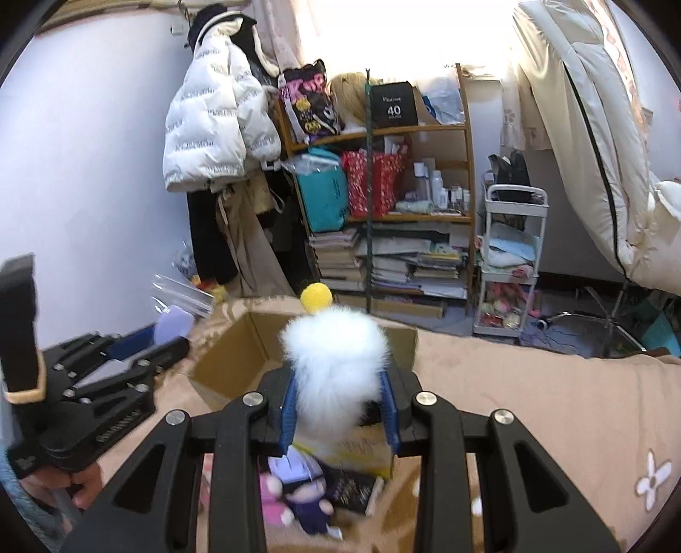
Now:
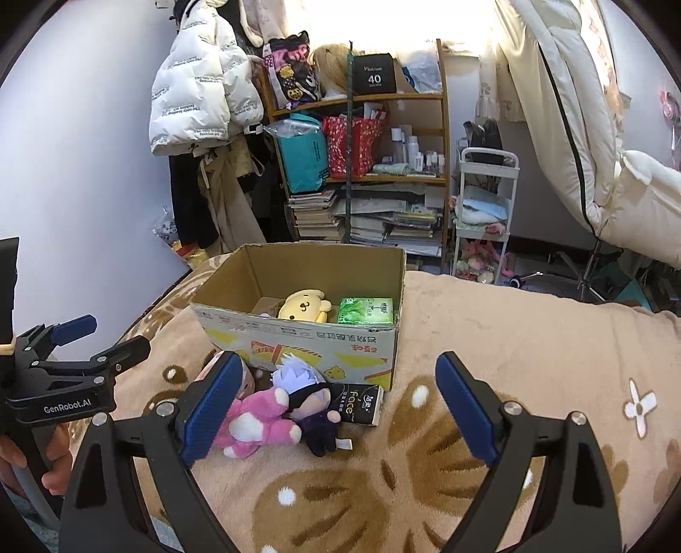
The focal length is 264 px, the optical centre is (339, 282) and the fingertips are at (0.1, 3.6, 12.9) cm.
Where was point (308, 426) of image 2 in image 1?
[301, 511]
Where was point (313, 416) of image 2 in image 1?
[305, 504]
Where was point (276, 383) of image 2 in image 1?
[272, 470]
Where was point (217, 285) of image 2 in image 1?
[216, 358]
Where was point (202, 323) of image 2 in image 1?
[200, 395]
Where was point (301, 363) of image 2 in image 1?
[297, 455]
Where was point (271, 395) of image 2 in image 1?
[263, 484]
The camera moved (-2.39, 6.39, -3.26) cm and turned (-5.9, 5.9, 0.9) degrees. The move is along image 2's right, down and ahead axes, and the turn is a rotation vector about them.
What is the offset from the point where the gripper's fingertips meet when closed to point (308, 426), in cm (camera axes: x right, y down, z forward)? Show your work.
In image 1: (301, 511)
Lens distortion: too large to triangulate
Depth by eye ≈ 23.6 cm
Right of the camera ≈ -3.1 cm
Down from the camera ≈ 14.6 cm
Offset = (right, down, depth) − fingertips = (-3.1, 14.6, 23.6) − (0.1, 3.6, 12.9) = (-3.2, 11.0, 10.7) cm
Between the fingers? no
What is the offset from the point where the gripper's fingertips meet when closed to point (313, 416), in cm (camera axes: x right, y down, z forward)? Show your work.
In image 1: (305, 504)
Lens distortion: too large to triangulate
Depth by eye ≈ 24.1 cm
Right of the camera ≈ -2.6 cm
Down from the camera ≈ 13.5 cm
Offset = (right, down, depth) − fingertips = (-2.6, 13.5, 24.1) − (0.1, 3.6, 12.9) = (-2.7, 9.9, 11.2) cm
Between the fingers? no
